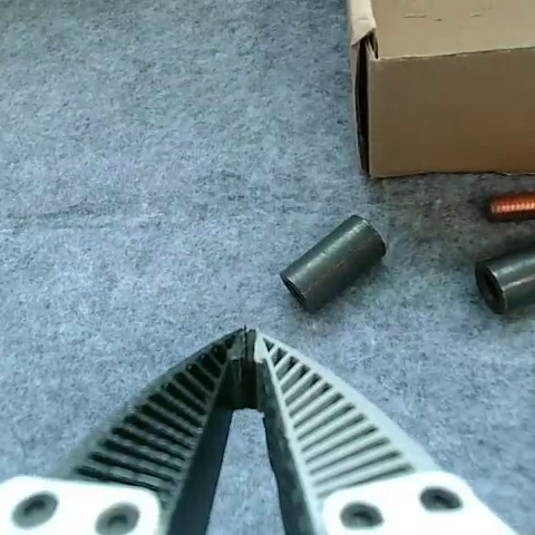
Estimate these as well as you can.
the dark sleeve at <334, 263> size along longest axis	3 cm.
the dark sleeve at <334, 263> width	2 cm.
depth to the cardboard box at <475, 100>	15 cm.
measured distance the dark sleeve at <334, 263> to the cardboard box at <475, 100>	6 cm.
